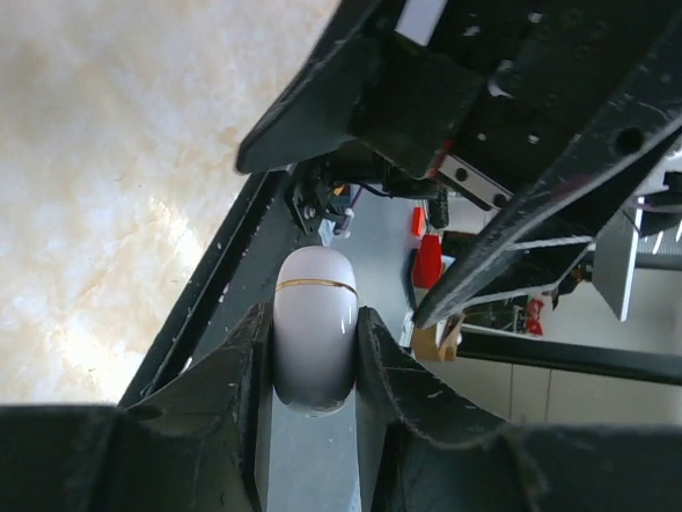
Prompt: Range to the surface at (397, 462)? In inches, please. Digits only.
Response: 2.6

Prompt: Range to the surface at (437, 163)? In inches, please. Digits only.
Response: 8.8

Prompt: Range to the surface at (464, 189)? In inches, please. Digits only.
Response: 8.8

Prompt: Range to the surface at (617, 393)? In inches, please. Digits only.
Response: 165.9

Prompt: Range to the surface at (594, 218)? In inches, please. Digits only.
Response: 7.2

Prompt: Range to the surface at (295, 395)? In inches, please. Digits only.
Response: 4.8

